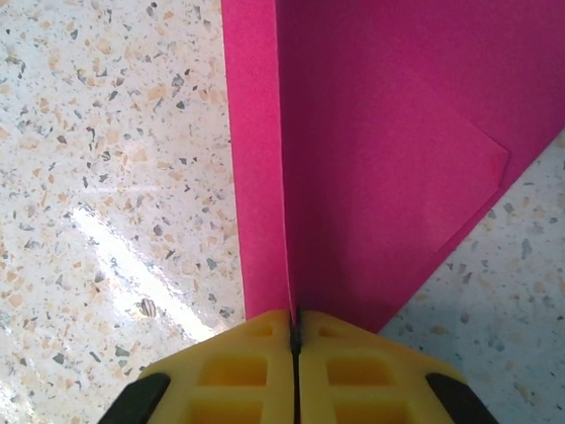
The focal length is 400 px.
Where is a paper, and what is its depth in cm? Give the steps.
Pixel: (417, 67)
Opposite edges: (232, 134), (556, 134)
Span in the image = 556 - 232 = 324 px
Real span: about 7.5 cm
Distance from the camera = focal length * real span / span in the image = 400 * 7.5 / 324 = 9.3 cm
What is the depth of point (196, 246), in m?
0.100
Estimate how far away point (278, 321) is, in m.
0.083
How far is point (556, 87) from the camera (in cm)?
8.8
